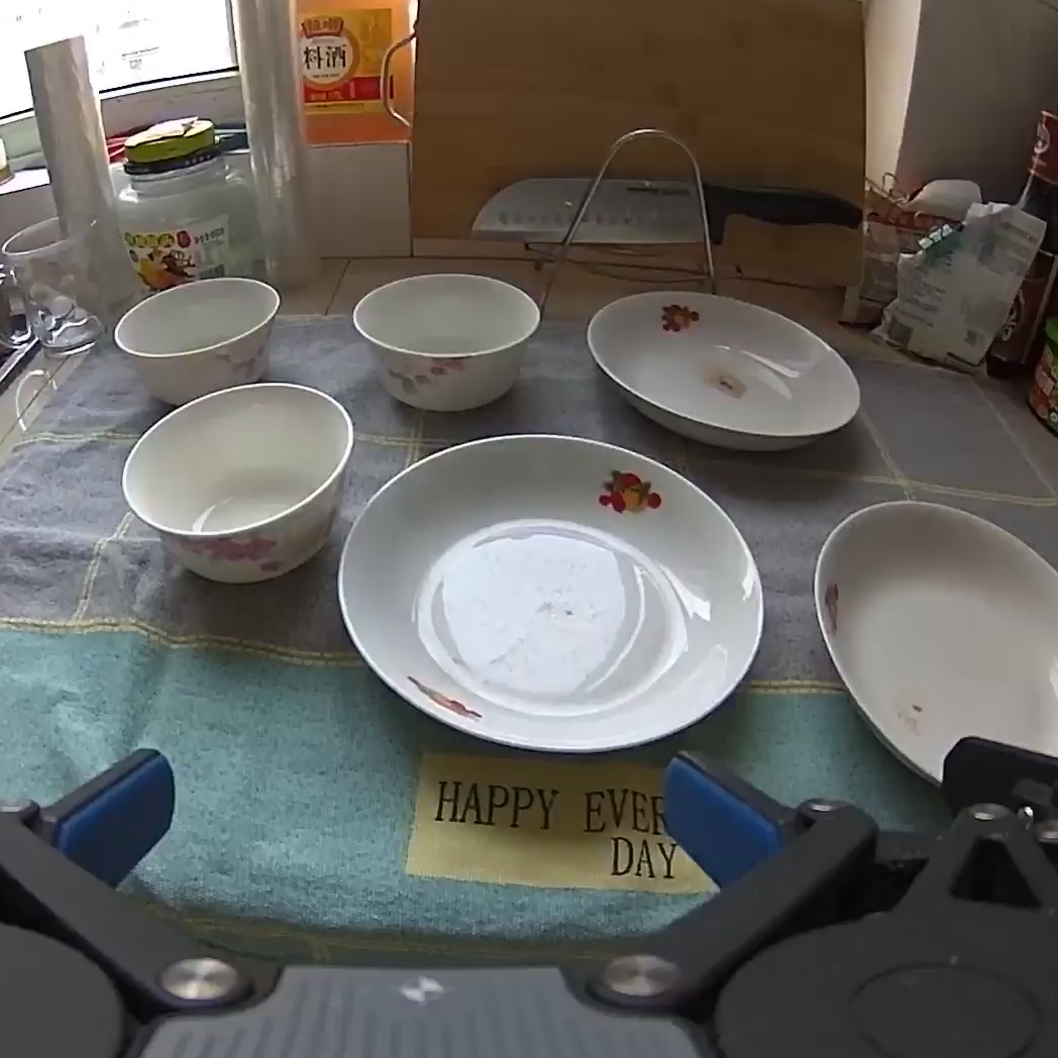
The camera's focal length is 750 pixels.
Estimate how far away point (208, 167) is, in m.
0.495
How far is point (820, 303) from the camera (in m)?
0.567
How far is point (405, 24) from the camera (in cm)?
47.7
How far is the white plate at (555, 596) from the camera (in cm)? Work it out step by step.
True size ≈ 17.8 cm
Edges: (339, 594), (761, 594)
Size in the image = 761 − 339 = 422 px
Depth = focal length × true size ÷ size in the image = 750 × 17.8 ÷ 422 = 31.6 cm
